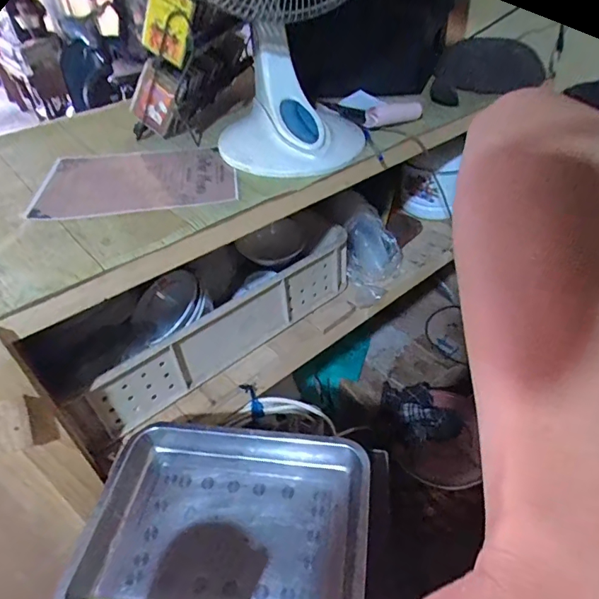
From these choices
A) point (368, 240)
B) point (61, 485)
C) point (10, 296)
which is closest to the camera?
point (10, 296)

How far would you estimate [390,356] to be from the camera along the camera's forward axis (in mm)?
1549

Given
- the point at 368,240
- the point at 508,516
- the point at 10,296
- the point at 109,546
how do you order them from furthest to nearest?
the point at 368,240 > the point at 109,546 > the point at 10,296 > the point at 508,516

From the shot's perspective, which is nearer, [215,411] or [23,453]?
[23,453]

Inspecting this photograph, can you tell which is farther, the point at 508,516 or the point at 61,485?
the point at 61,485

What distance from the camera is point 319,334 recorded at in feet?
3.113

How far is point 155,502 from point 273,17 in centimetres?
78.5

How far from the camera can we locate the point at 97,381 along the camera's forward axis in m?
0.694

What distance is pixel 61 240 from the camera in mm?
639

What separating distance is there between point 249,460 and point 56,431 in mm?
260

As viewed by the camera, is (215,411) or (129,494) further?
(215,411)

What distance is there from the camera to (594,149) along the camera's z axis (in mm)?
171

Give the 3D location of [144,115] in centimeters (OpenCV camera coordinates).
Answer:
(-29.2, -34.9, 88.0)

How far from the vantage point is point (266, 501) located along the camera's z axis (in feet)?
2.117

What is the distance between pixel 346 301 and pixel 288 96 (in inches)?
17.06

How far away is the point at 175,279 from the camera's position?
35.89 inches

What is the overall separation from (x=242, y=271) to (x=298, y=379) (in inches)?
18.58

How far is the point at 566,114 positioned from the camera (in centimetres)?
17.7

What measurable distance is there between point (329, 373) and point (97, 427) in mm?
783

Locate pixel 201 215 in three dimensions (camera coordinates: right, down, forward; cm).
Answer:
(-14.0, -12.2, 66.6)

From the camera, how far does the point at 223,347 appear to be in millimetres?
901

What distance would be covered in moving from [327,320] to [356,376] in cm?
52.2

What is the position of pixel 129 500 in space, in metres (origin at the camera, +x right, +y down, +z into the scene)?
(-0.230, 0.274, 0.647)
